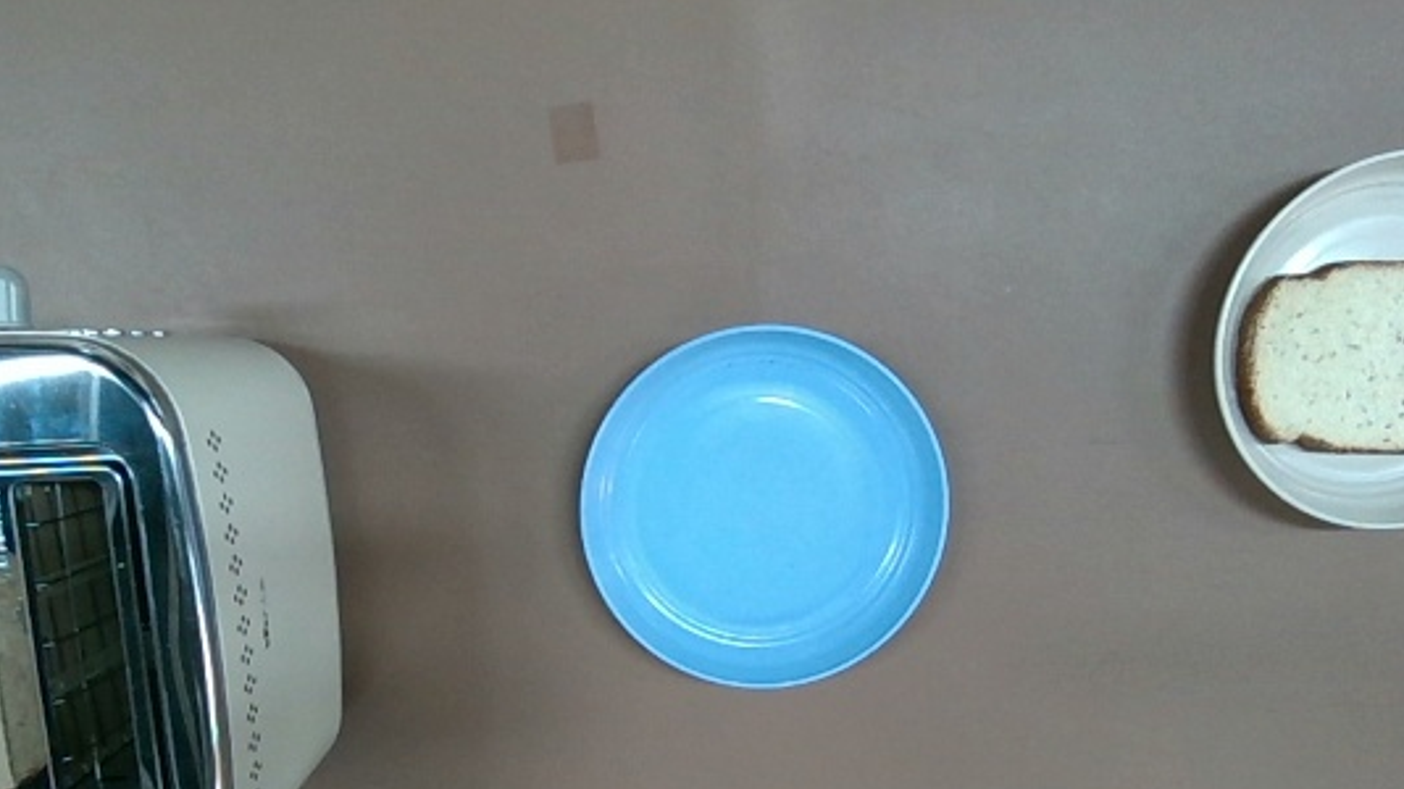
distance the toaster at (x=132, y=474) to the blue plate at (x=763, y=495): 318 millimetres
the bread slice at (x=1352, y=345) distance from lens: 540 millimetres
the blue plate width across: 200 millimetres
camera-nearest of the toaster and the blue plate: the toaster
